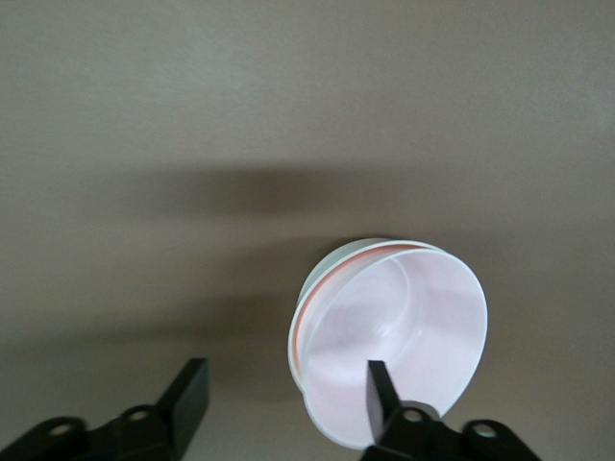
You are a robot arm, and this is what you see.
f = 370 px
Query: How far is the pale pink bowl @ (x=404, y=327) from where the picture was taken, in inches?
Result: 10.2 inches
Query: From the camera's point of view, is the white bowl @ (x=338, y=257) more than 6 inches away?
Result: Yes
Query: i need the depth for the surface at (x=230, y=232)
Report lengths in inches.
Result: 9.0 inches
